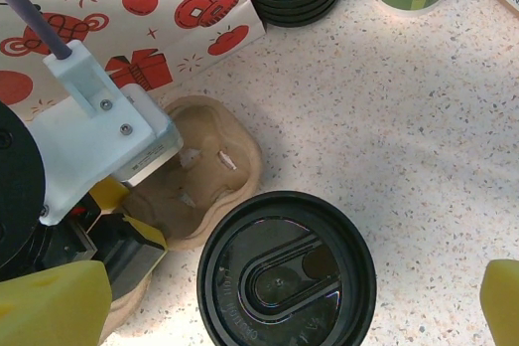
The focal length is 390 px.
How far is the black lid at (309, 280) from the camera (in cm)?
18.8
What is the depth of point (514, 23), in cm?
31.5
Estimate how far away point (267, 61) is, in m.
0.35
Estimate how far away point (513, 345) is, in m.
0.08
